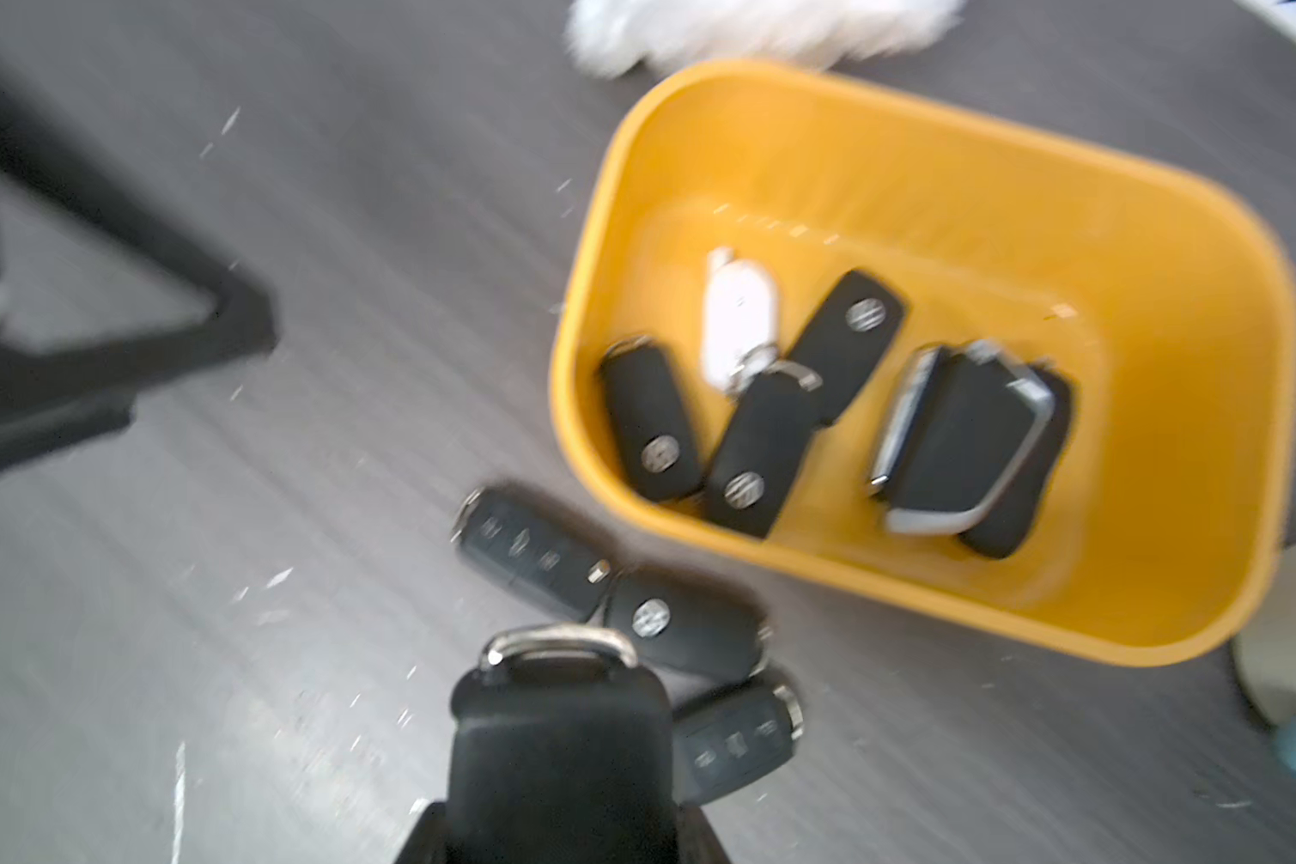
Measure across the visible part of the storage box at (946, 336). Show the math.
Real span: about 16.4 cm
Opposite edges: (874, 597), (1006, 123)
Span in the image = sqrt((1006 - 874)^2 + (597 - 123)^2) = 492 px
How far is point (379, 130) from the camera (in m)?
0.28
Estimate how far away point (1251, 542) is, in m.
0.19
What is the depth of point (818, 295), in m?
0.26
